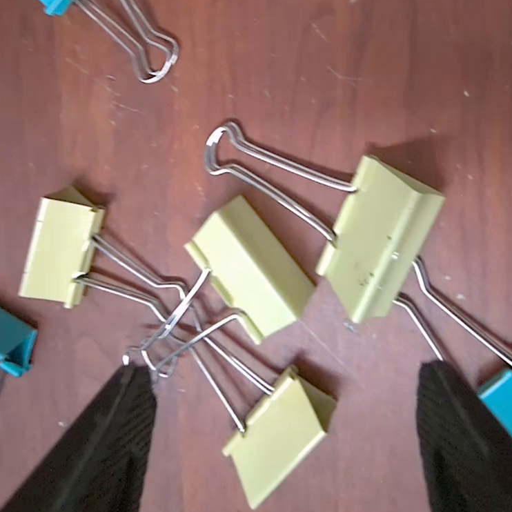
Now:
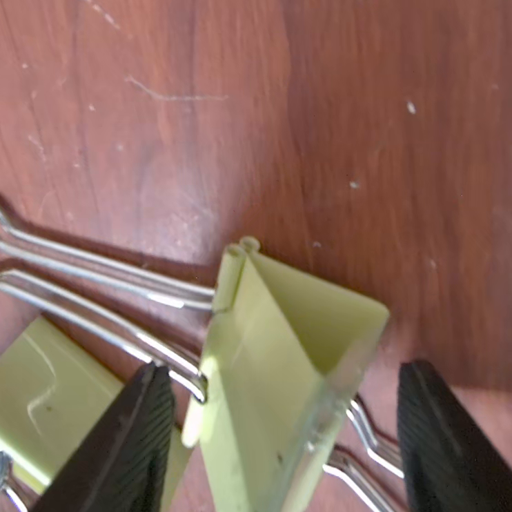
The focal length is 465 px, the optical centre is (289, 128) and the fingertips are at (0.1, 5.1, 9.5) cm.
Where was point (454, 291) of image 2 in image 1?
[480, 194]
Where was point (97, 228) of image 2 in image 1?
[289, 145]
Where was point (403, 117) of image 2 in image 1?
[462, 98]
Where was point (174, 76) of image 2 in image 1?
[349, 67]
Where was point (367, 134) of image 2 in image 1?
[443, 105]
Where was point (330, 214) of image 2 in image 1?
[419, 145]
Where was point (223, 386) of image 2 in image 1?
[345, 238]
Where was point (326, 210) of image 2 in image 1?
[417, 142]
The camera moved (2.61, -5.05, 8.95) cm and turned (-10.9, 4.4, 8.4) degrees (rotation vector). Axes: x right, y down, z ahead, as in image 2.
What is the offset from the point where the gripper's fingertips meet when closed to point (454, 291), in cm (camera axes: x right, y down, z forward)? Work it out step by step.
Match in image 1: (480, 194)
Lens distortion: small
Corrected for the turn = (480, 194) rotated by (10.9, -4.4, -8.4) degrees = (440, 80)
Disparity in y = 80 - 291 = -211 px
Pixels from centre = 80 - 128 = -48 px
Depth = (focal length * move down - pixels from centre * move ahead) / disparity = (465 * (-5.05) - (-48) * 8.95) / (-211) = (-2348.25 - (-429.6)) / (-211) = -1918.65 / (-211) = 9.1 cm
Right of the camera ~ 3.2 cm
Down from the camera ~ 3.0 cm
Offset = (right, down, depth) - fingertips = (3.2, 3.0, 9.1) - (0.1, 5.1, 9.5) = (3.1, -2.1, -0.4) cm
Between the fingers? no
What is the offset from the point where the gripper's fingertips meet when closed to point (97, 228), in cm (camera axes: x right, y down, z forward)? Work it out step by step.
Match in image 1: (289, 145)
Lens distortion: small
Corrected for the turn = (289, 145) rotated by (10.9, -4.4, -8.4) degrees = (249, 59)
Disparity in y = 59 - 228 = -169 px
Pixels from centre = 59 - 128 = -69 px
Depth = (focal length * move down - pixels from centre * move ahead) / disparity = (465 * (-5.05) - (-69) * 8.95) / (-169) = (-2348.25 - (-617.55)) / (-169) = -1730.7 / (-169) = 10.2 cm
Right of the camera ~ -4.2 cm
Down from the camera ~ 2.0 cm
Offset = (right, down, depth) - fingertips = (-4.2, 2.0, 10.2) - (0.1, 5.1, 9.5) = (-4.3, -3.1, 0.7) cm
Between the fingers? no
